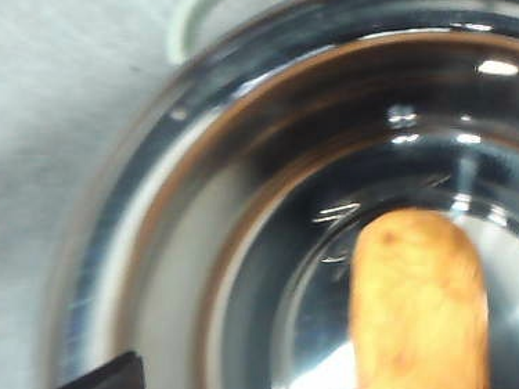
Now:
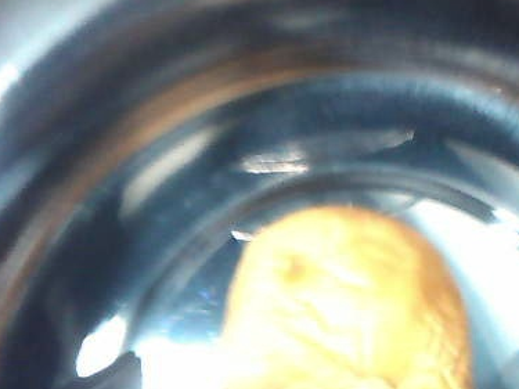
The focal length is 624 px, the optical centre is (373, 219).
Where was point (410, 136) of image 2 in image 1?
[447, 176]
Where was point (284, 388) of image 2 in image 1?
[390, 292]
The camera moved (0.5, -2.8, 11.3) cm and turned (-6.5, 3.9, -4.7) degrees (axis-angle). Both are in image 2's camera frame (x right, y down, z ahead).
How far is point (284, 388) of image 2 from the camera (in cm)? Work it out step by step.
Match in image 1: (390, 292)
Lens distortion: small
Corrected for the turn = (390, 292) rotated by (6.5, -3.9, 4.7) degrees = (344, 220)
Disparity in y = 220 - 388 = -168 px
Pixels from centre = 220 - 219 = 1 px
Depth = (focal length * move down - pixels from centre * move ahead) / disparity = (624 * (-2.8) - 1 * 11.3) / (-168) = (-1747.2 - 11.3) / (-168) = -1758.5 / (-168) = 10.5 cm
